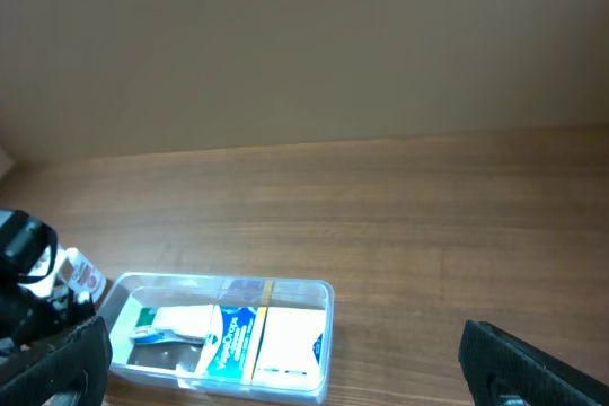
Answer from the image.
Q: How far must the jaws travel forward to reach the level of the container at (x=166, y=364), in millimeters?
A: 269 millimeters
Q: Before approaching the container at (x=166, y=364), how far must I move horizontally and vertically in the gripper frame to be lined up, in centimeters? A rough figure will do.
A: left 17 centimeters, down 32 centimeters
